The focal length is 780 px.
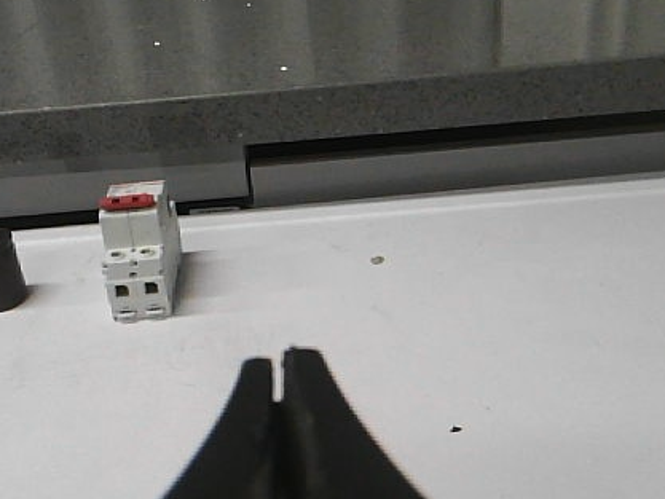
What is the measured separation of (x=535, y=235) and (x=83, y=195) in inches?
12.76

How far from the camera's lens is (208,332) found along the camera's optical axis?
0.459 m

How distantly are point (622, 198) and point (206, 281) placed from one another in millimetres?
298

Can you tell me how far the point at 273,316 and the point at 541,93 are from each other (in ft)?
0.799

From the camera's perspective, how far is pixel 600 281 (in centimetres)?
48.3

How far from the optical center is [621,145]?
59.3 centimetres

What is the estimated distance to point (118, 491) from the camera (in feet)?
1.170

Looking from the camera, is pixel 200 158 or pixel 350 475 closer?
pixel 350 475

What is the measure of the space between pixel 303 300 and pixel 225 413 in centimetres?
38.7

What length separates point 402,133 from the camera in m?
0.589

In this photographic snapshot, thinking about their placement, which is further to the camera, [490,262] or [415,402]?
[490,262]

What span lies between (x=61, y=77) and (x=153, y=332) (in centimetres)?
25.2

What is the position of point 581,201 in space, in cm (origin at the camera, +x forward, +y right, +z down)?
(57.3, 17.6, -3.5)

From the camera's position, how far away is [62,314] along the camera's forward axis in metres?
0.484

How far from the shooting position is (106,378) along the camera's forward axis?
0.427 metres

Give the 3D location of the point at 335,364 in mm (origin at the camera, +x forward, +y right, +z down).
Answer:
(425, 1, 61)

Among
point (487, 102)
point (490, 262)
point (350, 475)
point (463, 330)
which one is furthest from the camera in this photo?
point (487, 102)

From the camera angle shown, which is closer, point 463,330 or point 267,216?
point 463,330

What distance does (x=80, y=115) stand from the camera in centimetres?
53.2

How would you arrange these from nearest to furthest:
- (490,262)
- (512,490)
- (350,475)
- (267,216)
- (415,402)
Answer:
(350,475) → (512,490) → (415,402) → (490,262) → (267,216)

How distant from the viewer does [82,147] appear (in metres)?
0.544

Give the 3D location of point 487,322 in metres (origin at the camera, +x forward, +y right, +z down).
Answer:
(0.452, 0.086, 0.041)

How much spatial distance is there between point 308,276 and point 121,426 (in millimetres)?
160
